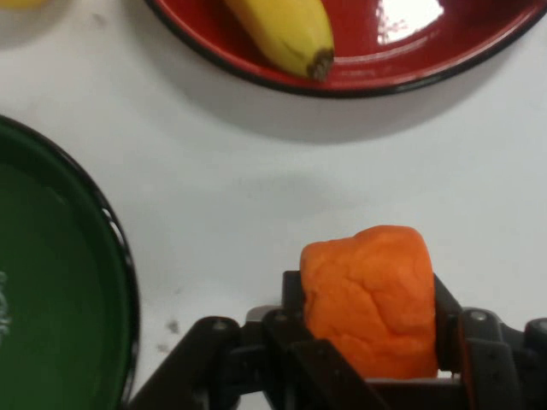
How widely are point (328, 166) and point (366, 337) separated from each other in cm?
13.8

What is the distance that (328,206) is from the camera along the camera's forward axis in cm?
27.0

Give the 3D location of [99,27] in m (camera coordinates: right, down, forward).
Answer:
(-0.096, -0.098, 0.288)

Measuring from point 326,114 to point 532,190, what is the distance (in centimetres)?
11.1

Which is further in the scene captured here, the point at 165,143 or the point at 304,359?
the point at 165,143

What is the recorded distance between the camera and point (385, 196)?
268 mm

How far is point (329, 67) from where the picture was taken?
0.24 m

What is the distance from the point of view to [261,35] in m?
0.24

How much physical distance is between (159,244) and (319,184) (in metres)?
0.09

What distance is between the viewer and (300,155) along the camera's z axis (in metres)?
0.27

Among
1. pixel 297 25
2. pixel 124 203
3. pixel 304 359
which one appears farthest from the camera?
pixel 124 203

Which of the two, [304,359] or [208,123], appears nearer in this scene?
[304,359]

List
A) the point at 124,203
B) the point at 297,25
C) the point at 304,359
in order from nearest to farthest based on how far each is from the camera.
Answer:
the point at 304,359, the point at 297,25, the point at 124,203

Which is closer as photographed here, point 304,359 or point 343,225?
point 304,359

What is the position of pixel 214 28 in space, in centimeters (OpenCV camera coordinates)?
(-3.1, -9.2, 27.0)

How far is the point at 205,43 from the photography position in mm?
253

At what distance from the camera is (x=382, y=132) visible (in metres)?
0.27

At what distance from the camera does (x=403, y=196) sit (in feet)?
0.88

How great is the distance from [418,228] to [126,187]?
155mm

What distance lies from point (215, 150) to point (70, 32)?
0.11m

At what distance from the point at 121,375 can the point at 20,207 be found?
101mm

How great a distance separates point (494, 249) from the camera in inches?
10.34

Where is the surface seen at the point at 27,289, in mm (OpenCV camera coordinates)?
(-124, 43, 263)
